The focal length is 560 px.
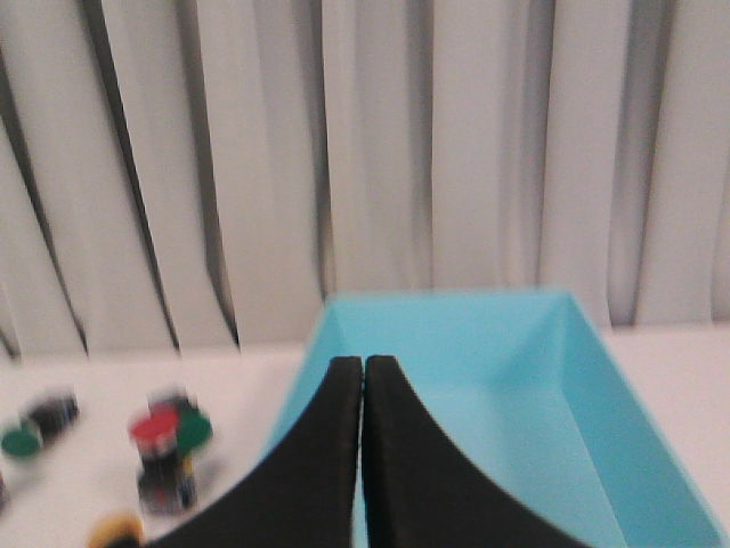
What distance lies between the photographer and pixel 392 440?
0.265 ft

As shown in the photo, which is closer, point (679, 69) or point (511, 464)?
point (511, 464)

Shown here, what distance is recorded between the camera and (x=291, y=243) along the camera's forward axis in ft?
2.113

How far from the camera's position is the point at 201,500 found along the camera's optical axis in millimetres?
465

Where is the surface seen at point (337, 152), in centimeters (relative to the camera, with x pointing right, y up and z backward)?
(-2.6, 11.6, -60.1)

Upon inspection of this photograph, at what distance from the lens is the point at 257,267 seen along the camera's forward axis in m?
0.661

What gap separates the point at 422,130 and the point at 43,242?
461 mm

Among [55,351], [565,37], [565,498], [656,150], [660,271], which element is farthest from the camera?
[55,351]

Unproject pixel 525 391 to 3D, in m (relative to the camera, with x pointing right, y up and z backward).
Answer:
(0.163, -0.130, -0.562)

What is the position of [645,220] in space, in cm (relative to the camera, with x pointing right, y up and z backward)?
(31.9, 4.5, -63.7)

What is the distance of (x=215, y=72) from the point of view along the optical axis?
1.896 ft

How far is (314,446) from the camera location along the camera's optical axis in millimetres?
78

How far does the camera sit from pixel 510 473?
1.504ft

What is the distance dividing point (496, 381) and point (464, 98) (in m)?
0.288

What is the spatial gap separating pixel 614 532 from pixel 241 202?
1.520 ft

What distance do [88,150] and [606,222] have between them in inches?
22.35

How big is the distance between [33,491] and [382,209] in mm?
424

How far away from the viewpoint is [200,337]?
710 mm

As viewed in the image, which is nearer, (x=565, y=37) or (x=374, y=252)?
(x=565, y=37)

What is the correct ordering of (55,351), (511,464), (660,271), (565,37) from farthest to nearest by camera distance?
(55,351) → (660,271) → (565,37) → (511,464)

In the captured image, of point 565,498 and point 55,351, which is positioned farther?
point 55,351

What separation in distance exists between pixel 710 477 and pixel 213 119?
21.93 inches

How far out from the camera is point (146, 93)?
1.918 feet
